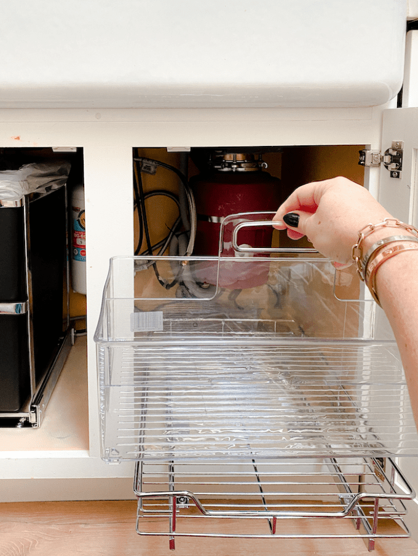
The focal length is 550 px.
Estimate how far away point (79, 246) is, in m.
1.17
